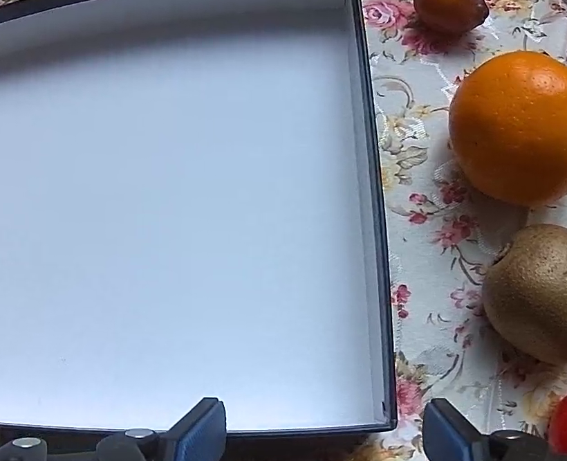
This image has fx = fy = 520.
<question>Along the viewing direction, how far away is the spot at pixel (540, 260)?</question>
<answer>17.0 cm or so.</answer>
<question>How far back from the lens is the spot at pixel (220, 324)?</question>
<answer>Looks like 21.1 cm.</answer>
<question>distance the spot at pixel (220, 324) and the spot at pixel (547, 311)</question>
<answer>Just about 13.0 cm.</answer>
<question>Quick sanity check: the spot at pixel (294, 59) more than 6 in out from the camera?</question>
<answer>yep</answer>
